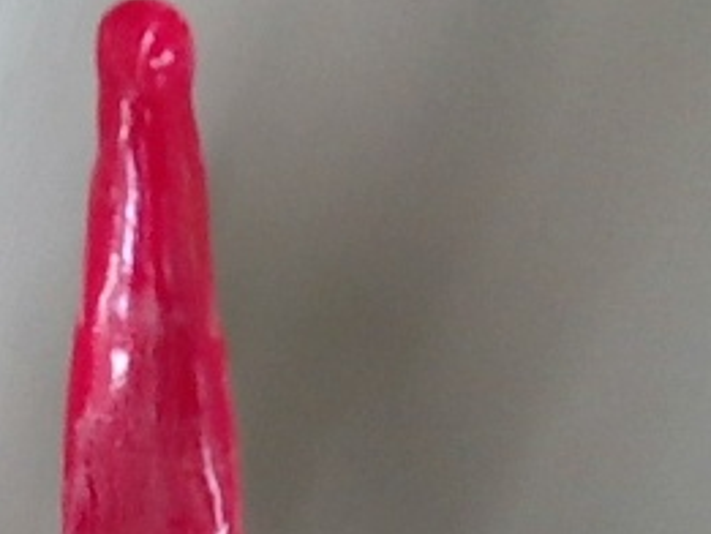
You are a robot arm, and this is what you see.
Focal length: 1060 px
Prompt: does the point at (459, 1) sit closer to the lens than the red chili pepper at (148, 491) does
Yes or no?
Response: No

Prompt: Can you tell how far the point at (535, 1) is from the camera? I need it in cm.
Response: 28.5 cm

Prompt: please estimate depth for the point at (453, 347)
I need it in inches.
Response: 11.6 in

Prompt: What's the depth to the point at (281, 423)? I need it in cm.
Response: 28.5 cm

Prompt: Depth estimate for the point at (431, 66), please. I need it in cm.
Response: 28.1 cm

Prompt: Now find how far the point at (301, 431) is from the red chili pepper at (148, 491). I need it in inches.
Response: 6.2 in

